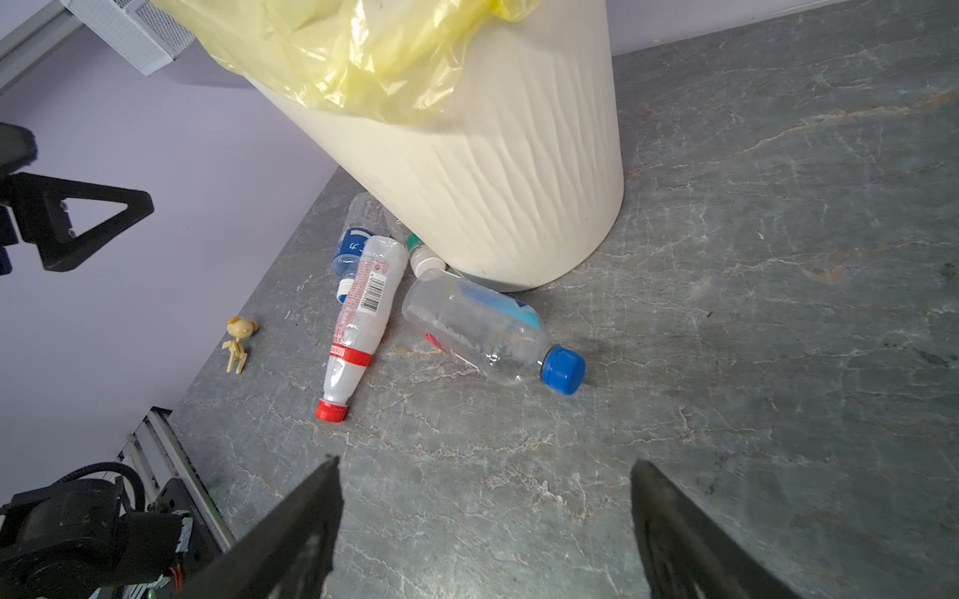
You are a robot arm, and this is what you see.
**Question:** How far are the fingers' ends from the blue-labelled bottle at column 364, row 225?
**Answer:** 16.7 inches

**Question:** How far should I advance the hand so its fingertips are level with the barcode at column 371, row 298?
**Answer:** 11.1 inches

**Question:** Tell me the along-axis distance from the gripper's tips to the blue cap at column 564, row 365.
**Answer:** 5.2 inches

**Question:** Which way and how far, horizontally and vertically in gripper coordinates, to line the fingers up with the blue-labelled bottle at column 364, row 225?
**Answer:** 6.3 inches left; 1.9 inches down

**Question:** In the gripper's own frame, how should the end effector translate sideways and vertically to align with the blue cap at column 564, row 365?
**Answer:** 2.4 inches right; 2.7 inches down

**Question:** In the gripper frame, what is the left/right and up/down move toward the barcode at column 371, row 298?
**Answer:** 5.0 inches left; 3.8 inches down

